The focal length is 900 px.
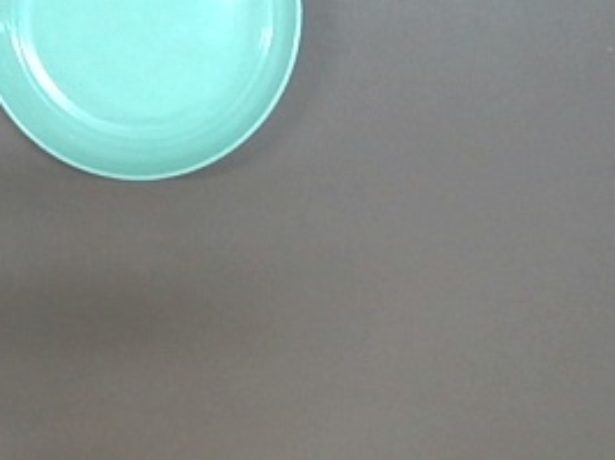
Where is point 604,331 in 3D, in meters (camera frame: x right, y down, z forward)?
(0.191, 0.065, 0.605)

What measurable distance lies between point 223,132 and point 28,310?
17.8cm

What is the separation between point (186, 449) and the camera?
60.9 centimetres

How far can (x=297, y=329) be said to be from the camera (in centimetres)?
59.5

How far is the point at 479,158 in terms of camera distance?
576mm

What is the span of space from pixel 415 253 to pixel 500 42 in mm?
142

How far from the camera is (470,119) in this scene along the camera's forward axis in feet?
1.871

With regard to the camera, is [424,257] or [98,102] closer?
[98,102]

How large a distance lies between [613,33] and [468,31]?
8.9 centimetres

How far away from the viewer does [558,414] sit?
2.024 ft

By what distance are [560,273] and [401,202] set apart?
0.373ft

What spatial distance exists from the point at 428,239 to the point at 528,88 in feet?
0.369

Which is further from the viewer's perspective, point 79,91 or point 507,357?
point 507,357

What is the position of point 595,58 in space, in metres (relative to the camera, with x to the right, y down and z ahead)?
(0.177, -0.106, 0.566)

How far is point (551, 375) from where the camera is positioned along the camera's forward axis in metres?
0.610

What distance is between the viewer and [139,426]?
604 millimetres

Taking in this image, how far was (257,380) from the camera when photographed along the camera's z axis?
1.972 ft

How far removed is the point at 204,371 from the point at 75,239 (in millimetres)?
123

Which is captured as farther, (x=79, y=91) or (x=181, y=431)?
(x=181, y=431)

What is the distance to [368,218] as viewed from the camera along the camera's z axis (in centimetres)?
58.1

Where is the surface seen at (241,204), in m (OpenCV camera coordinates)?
(-0.043, -0.017, 0.575)
